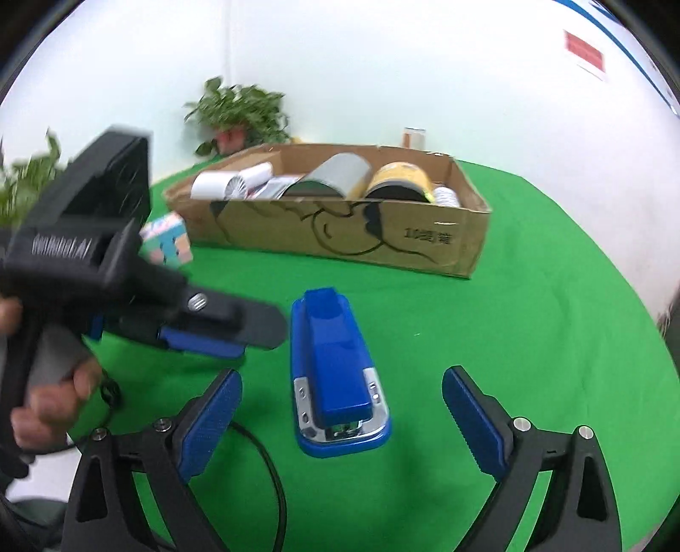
The real-world distance between the small colourful box at (166, 240) and the surface at (367, 406) is approximately 31 centimeters.
The estimated distance from the cardboard box at (340, 229) to the green table cloth at (531, 340) is 23 centimeters.
The cardboard box at (340, 229) appears at a camera distance of 29 centimeters.
From the lens, the small colourful box at (166, 240) is about 28 centimeters away.
Of the surface at (540, 172) and the green table cloth at (531, 340), the one in front from the camera's view is the green table cloth at (531, 340).
The range from the camera to the surface at (287, 119) is 101 centimeters.
From the viewpoint of this photo, the surface at (198, 438) is 7 centimeters away.
In camera coordinates, the surface at (367, 406) has a depth of 13 centimeters.
